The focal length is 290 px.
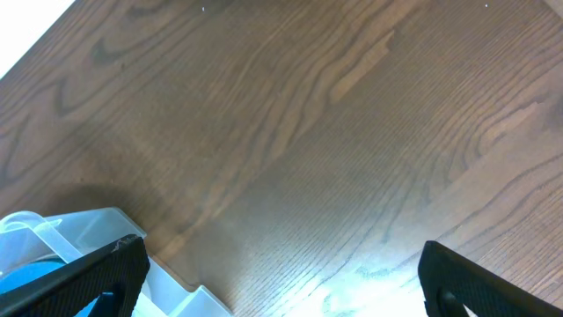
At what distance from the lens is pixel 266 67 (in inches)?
14.90

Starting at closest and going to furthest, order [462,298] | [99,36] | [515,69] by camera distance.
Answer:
[462,298], [515,69], [99,36]

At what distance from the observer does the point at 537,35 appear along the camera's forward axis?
35.3 cm

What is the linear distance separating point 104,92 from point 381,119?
0.381 metres

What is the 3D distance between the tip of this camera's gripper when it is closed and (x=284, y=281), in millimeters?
320

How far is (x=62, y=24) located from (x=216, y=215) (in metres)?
0.347

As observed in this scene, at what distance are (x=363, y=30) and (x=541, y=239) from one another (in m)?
0.351

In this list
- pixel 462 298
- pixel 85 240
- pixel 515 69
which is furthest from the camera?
pixel 515 69

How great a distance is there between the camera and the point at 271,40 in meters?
0.377

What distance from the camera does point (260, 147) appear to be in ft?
1.254

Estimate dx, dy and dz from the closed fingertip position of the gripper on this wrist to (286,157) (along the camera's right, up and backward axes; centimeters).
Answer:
(1.0, 3.5, -28.6)

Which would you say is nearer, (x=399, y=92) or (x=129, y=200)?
(x=399, y=92)

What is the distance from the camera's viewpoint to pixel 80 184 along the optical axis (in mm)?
404

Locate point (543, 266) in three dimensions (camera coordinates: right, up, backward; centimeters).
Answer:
(33.9, -14.0, -36.3)

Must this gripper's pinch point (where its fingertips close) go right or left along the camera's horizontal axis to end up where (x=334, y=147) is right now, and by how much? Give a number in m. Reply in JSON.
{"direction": "right", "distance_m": 0.073}

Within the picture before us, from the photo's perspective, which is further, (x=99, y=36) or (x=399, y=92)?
(x=99, y=36)

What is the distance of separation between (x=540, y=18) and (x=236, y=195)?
1.459 ft

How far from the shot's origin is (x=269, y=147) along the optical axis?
38.2 centimetres

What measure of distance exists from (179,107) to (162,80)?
0.044 meters

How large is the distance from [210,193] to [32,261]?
20.2cm

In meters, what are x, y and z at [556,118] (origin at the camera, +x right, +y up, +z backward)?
(0.348, 0.049, -0.355)

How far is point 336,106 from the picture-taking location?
373mm

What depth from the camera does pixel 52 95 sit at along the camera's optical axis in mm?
404

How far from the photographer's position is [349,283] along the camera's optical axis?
14.97 inches

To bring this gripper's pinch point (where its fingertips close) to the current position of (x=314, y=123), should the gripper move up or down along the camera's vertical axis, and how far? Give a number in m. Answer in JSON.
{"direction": "up", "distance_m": 0.079}

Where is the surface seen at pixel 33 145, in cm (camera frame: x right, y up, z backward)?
(-35.4, 1.7, -40.8)
